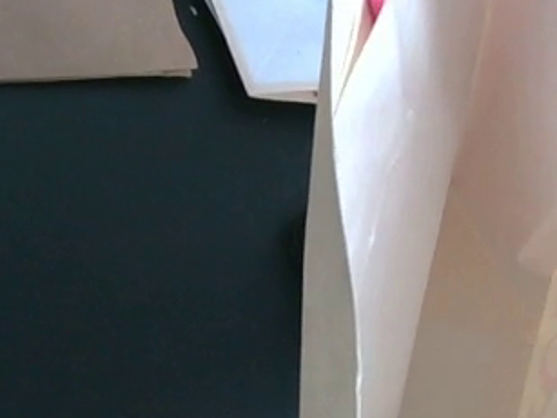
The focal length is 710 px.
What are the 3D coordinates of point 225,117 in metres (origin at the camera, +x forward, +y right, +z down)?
(0.563, -0.041, -0.071)

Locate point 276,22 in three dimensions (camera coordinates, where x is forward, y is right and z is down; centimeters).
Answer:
(61.9, -0.1, -15.8)

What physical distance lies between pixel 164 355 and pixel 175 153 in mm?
153

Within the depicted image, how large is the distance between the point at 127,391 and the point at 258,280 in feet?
0.438

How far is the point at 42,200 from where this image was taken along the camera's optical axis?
42.9 cm

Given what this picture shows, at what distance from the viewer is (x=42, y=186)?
434 millimetres

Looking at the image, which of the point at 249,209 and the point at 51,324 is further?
the point at 249,209

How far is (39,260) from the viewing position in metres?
0.408

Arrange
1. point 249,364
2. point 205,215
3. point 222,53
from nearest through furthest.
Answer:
point 249,364, point 205,215, point 222,53

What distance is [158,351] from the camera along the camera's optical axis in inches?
16.71

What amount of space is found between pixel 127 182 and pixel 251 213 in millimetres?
98

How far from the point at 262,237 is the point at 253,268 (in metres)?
0.031

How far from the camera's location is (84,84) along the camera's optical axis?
49.4cm

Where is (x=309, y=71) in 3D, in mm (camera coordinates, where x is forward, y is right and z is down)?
(612, 26, -116)

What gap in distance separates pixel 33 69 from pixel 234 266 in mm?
182

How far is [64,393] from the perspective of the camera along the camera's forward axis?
0.378 metres

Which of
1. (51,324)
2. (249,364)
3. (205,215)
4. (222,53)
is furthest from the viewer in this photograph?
(222,53)

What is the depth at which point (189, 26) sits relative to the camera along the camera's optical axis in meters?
0.590

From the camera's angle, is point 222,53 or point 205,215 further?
point 222,53

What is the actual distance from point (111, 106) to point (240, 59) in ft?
0.417

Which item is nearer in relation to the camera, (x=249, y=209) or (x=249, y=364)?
(x=249, y=364)

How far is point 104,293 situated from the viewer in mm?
422

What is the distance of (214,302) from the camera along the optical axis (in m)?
0.468
